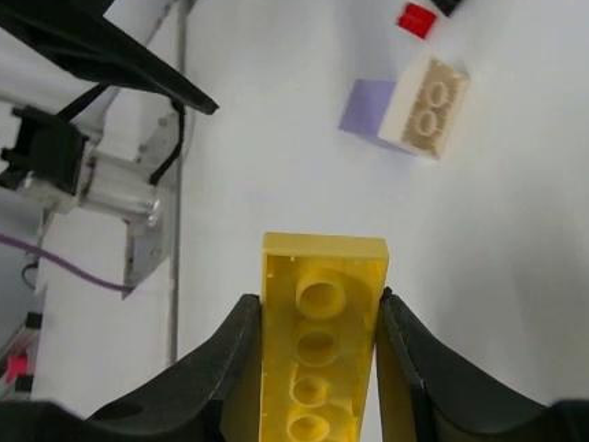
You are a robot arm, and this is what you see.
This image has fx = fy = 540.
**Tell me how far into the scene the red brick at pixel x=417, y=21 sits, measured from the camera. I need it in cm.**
approximately 32.3 cm

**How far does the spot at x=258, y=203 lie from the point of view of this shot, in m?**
approximately 0.446 m

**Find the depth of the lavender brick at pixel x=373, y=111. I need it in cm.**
approximately 29.8 cm

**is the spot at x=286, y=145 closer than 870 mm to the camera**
yes

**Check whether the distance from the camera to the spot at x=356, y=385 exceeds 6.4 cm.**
yes

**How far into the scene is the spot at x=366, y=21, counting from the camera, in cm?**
approximately 38.3 cm

